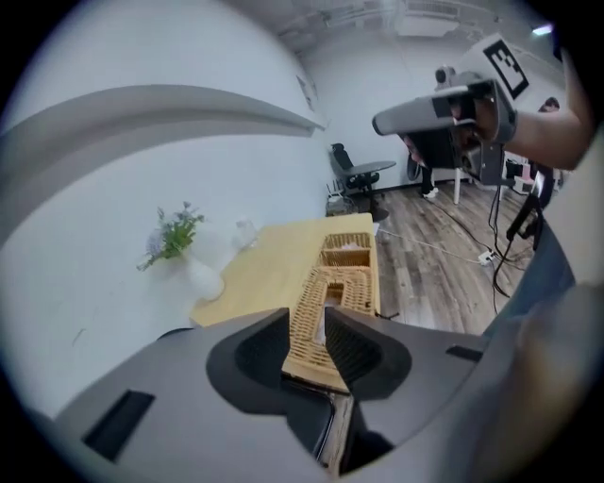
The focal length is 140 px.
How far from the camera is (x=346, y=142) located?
90.29 inches

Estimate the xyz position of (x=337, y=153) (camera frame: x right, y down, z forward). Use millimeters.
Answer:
(582, -1519, 2228)

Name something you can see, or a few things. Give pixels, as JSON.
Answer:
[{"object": "box", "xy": [330, 302]}]

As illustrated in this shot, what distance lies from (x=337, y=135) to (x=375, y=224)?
72.67 inches

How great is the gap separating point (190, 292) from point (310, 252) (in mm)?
480

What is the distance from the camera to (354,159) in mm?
2420

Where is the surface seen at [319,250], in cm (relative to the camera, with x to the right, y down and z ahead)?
(3.8, 2.6, 34.8)

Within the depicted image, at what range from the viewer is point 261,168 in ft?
2.890

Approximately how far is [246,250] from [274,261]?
0.211m

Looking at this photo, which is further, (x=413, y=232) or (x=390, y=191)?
(x=390, y=191)

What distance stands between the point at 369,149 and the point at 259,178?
2.399 m

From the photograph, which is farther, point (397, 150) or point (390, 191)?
point (390, 191)

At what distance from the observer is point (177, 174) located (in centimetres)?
41.7

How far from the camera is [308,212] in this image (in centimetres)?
148.7

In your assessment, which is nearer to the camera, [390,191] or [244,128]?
[244,128]

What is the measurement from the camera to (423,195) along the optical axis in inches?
78.50

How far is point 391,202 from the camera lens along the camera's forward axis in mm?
2170

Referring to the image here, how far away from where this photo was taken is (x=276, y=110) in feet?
2.904
